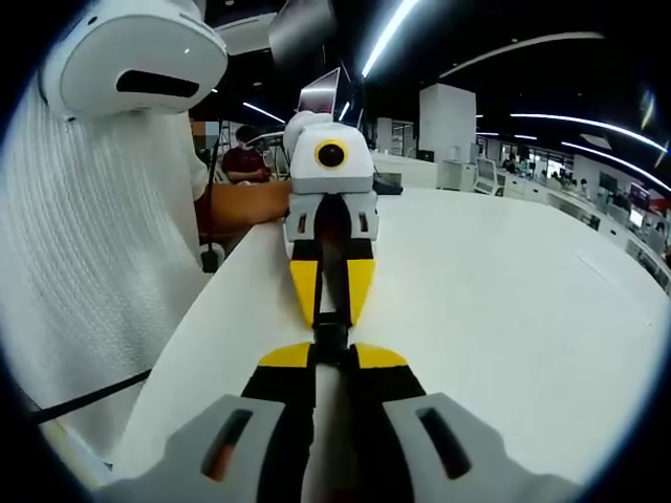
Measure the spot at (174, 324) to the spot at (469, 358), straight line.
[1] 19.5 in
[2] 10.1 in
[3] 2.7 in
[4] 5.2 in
2
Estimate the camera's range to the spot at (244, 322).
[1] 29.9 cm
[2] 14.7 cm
2
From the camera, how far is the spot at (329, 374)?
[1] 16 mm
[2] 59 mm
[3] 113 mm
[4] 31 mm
3
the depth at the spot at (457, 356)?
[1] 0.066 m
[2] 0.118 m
2
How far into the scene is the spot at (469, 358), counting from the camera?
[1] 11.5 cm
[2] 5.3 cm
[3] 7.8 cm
1
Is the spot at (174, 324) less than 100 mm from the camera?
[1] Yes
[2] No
2
